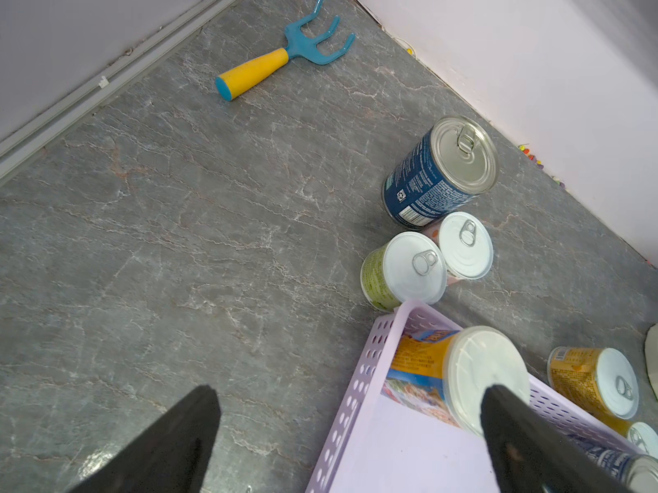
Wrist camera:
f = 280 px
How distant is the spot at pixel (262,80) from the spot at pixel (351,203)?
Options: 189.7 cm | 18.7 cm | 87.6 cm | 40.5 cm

18.7 cm

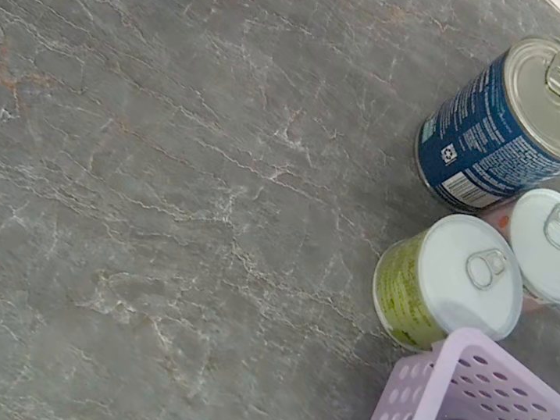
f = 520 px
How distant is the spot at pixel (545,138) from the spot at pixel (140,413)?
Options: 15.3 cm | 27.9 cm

27.9 cm

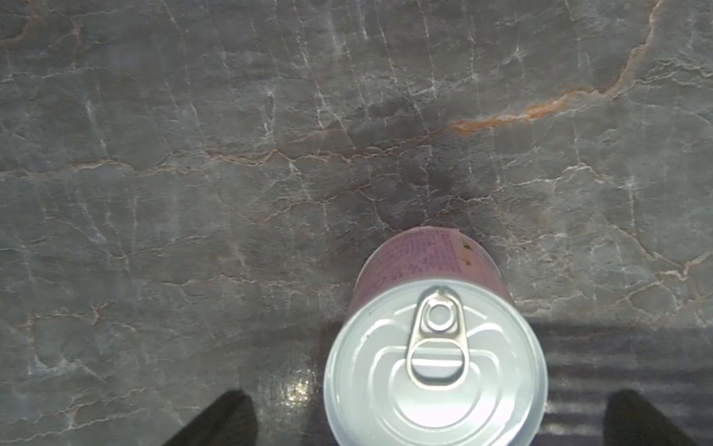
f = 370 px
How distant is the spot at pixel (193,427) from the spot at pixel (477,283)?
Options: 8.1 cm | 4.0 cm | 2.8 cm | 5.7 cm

8.1 cm

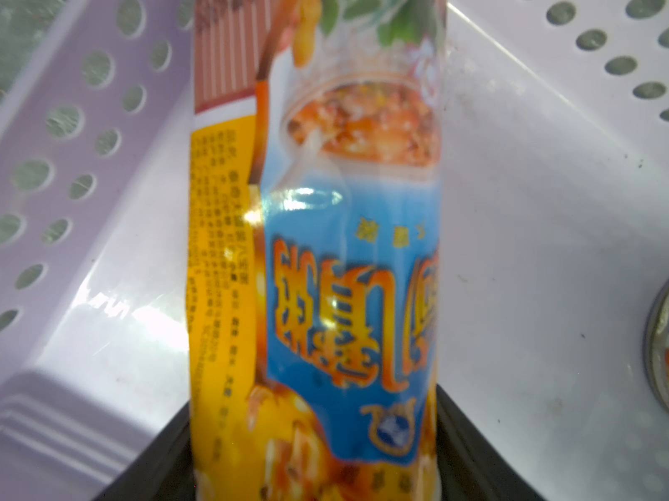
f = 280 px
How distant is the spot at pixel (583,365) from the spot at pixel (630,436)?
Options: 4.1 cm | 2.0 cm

4.1 cm

